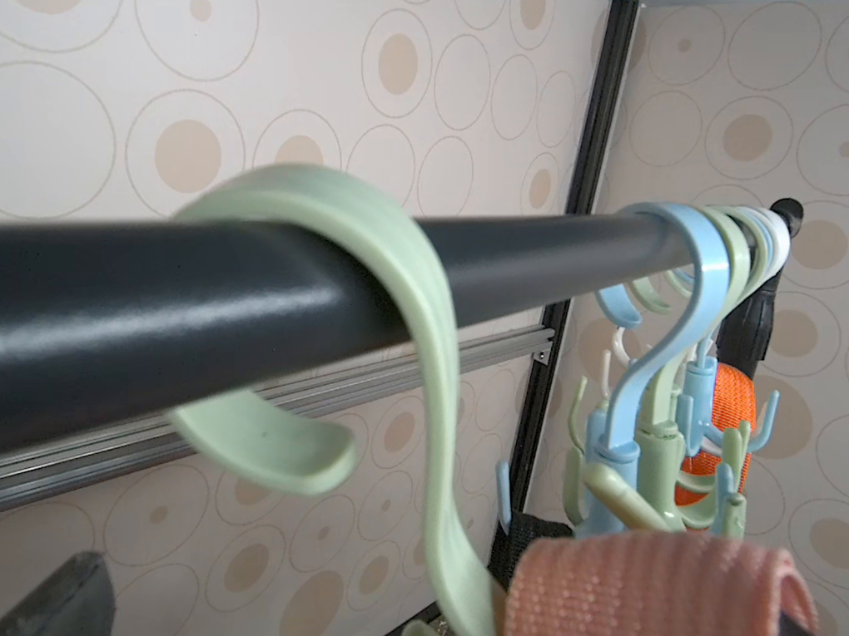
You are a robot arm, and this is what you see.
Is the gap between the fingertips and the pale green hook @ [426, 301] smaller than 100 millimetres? Yes.
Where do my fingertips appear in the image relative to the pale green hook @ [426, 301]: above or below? Below.
